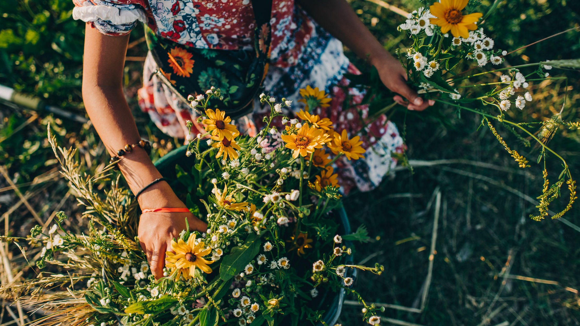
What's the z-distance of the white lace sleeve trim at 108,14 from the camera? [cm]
47.0 cm
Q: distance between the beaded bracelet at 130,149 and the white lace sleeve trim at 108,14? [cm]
17.6 cm
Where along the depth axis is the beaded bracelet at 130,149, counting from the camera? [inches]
20.5 in
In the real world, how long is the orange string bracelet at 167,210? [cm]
6.3 cm
